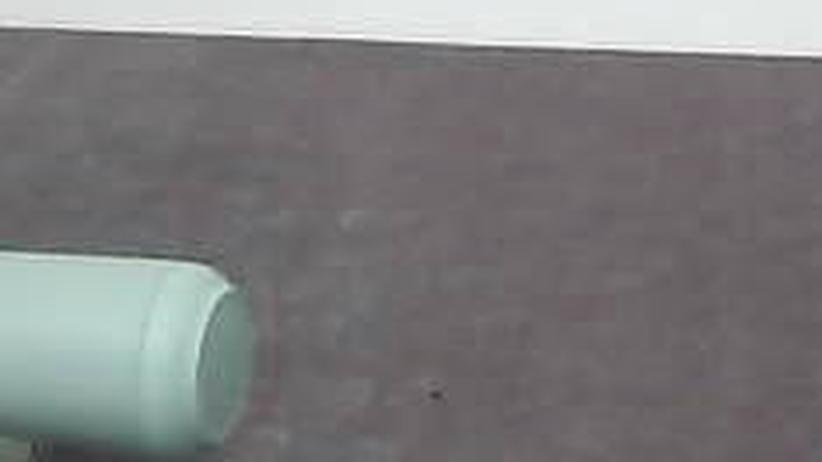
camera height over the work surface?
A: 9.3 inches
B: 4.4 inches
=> A
